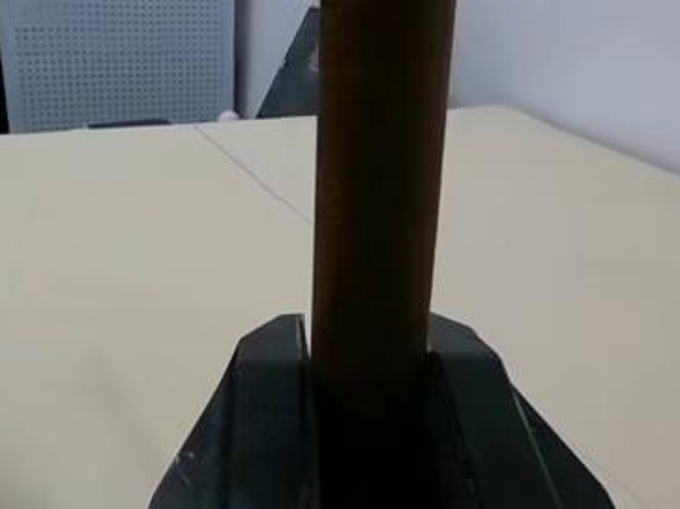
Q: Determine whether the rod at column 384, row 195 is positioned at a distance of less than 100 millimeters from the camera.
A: Yep.
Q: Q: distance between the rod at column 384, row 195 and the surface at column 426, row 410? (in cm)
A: Best guess: 2.3 centimeters.
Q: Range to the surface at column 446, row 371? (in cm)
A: Roughly 7.7 centimeters.
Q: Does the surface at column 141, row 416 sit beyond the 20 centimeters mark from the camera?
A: Yep.
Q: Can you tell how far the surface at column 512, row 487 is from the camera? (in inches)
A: That's 2.5 inches.
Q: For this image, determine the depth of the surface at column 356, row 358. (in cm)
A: It's about 7.5 centimeters away.
